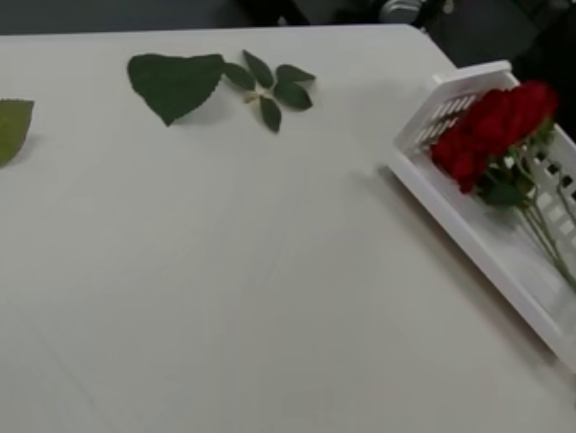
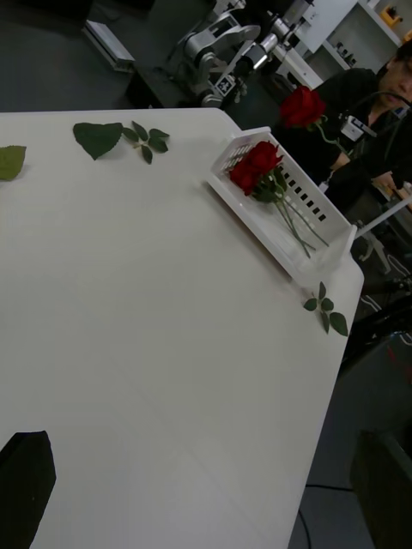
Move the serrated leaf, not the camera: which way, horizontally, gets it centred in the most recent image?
right
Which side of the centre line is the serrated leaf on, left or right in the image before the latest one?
left
